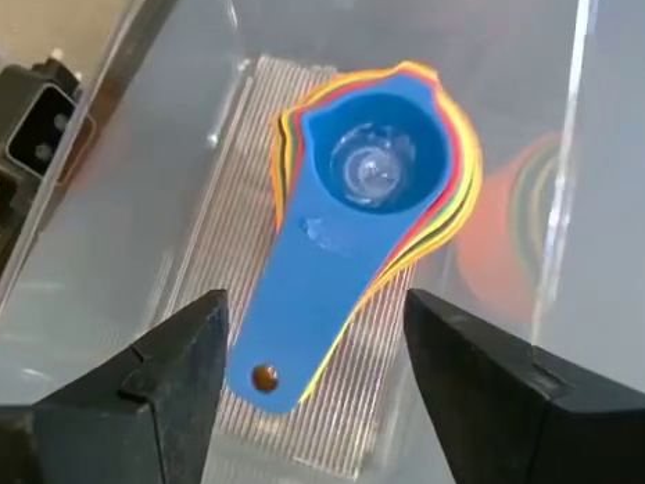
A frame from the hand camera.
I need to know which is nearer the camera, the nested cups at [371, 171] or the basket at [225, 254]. The nested cups, it seems.
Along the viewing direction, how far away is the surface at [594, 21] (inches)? Its depth is about 10.4 inches.
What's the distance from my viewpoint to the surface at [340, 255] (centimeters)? Somewhere near 14.9 centimeters.
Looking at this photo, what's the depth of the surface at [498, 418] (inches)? 2.9 inches, roughly.
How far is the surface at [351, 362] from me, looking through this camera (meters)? The camera is 0.220 meters from the surface at [351, 362].
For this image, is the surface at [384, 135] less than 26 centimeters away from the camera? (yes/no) yes
